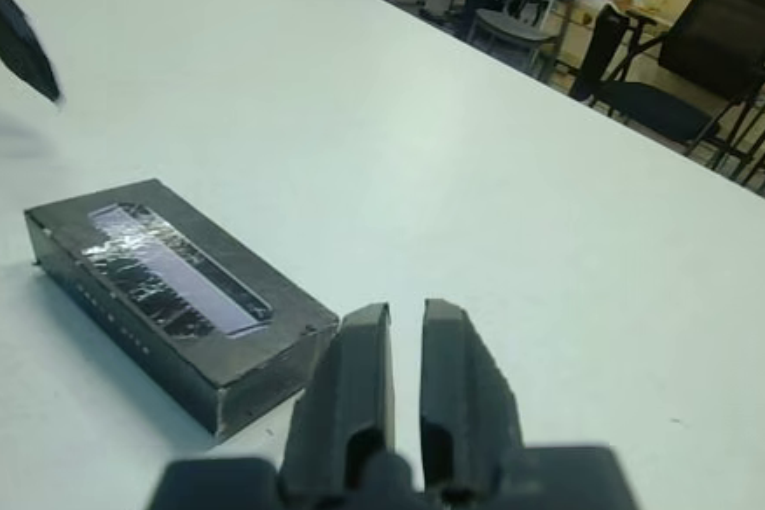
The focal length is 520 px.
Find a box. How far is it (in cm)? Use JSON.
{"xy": [220, 330], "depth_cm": 17.2}
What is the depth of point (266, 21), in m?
0.51
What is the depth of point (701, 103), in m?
2.39
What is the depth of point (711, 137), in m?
2.31
